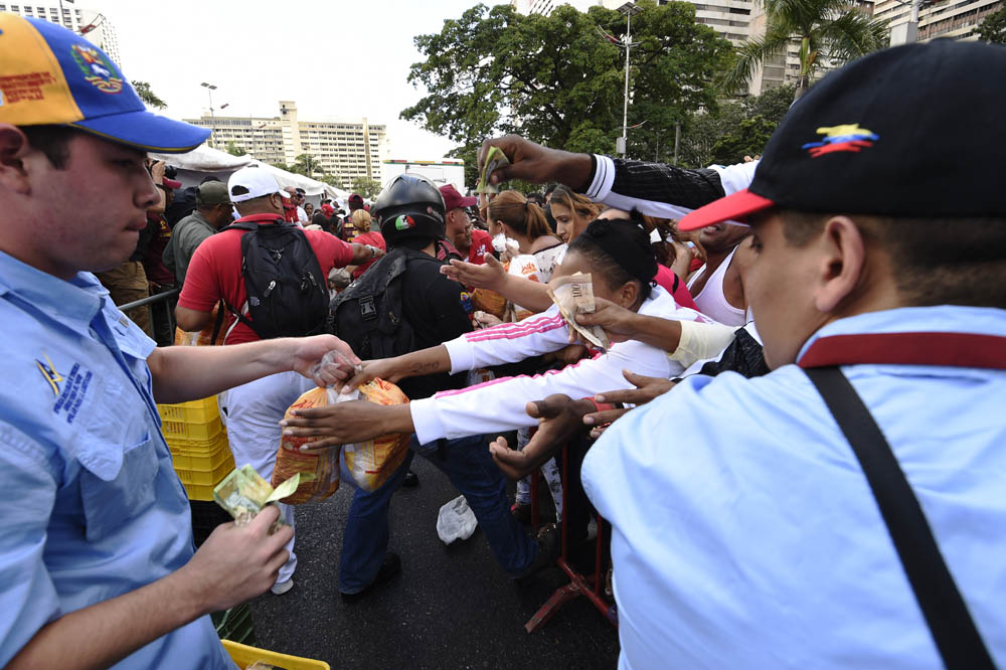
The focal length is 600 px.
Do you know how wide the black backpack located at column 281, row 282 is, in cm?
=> ~35.4 cm.
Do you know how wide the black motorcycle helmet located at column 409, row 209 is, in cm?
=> ~25.7 cm.
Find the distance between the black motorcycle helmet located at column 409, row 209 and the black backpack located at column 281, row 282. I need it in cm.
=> ~52.5 cm.
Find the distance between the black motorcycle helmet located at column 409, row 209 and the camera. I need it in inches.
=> ~82.6 in.
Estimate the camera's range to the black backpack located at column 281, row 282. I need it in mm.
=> ~2127 mm.
